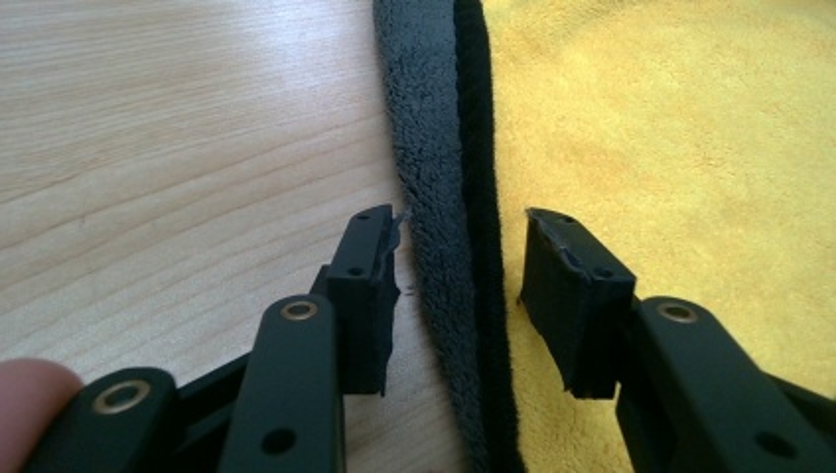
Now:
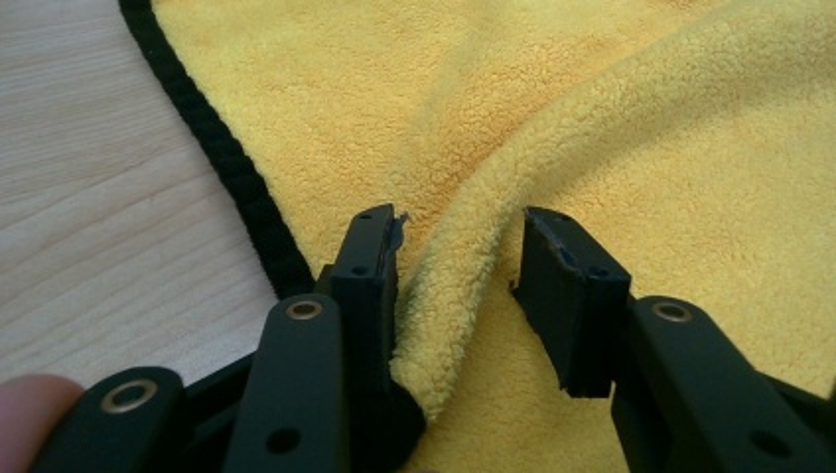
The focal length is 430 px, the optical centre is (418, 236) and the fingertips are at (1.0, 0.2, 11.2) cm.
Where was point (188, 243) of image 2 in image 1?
[127, 274]
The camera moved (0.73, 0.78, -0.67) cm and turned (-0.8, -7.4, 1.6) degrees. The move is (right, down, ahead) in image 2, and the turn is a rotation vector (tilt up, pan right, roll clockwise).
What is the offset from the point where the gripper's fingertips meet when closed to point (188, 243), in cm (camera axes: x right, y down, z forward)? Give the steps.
Same point in image 1: (127, 274)
Lens distortion: small
With the camera's turn undone = (127, 274) rotated by (0.8, 7.4, -1.6) degrees = (203, 272)
Shift in y = 272 - 243 = 29 px
Pixels from centre = 272 - 236 = 36 px
Depth = (focal length × move down - pixels from centre × move ahead) / shift = (430 × 0.78 - 36 × (-0.67)) / 29 = (335.4 - (-24.12)) / 29 = 359.52 / 29 = 12.4 cm
Right of the camera = (x - centre x) × depth / focal length = (188 - 418) × 12.4 / 430 = -6.6 cm
Down from the camera = (y - centre y) × depth / focal length = (243 - 236) × 12.4 / 430 = 0.2 cm
Offset = (right, down, depth) - fingertips = (-6.6, 0.2, 12.4) - (1.0, 0.2, 11.2) = (-7.6, 0.0, 1.2) cm
Between the fingers? no
